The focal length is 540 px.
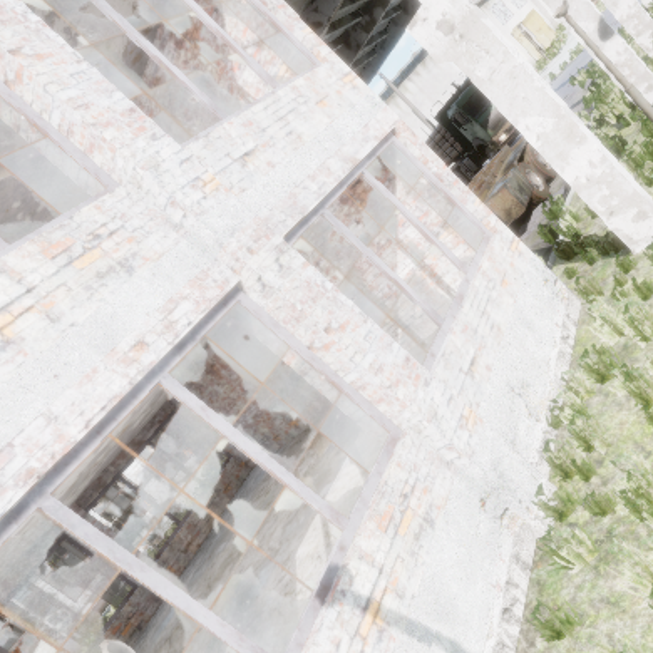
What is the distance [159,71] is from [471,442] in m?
8.03

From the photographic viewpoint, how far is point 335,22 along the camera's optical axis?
64.4 ft

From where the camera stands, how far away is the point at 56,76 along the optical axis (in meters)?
4.99

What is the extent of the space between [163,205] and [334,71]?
4366mm

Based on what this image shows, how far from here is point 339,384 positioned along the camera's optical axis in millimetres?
5294

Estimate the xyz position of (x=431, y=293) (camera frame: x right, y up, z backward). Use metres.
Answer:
(1.87, 0.50, -9.77)

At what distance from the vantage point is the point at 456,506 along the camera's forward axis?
5.11 metres

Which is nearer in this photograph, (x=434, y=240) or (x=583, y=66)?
(x=434, y=240)

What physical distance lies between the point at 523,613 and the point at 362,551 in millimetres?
1914

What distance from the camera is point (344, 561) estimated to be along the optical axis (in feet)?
13.8

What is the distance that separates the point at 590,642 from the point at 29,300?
4.92m

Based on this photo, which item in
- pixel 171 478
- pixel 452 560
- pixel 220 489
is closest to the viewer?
pixel 452 560

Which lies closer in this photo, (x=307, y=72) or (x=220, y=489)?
(x=307, y=72)

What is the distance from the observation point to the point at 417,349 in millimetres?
10260

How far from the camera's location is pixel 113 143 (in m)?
4.93

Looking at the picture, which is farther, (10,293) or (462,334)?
(462,334)

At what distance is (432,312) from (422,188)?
9.20 feet

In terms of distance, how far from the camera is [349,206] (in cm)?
951

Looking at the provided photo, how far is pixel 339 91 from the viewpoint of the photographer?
806cm

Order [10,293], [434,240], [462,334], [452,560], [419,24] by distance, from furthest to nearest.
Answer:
[419,24], [434,240], [462,334], [452,560], [10,293]

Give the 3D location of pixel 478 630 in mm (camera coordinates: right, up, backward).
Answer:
(1363, -2737, -4454)

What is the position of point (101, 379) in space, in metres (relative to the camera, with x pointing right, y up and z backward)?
(-1.65, -0.41, -3.90)

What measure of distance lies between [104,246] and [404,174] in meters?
5.49
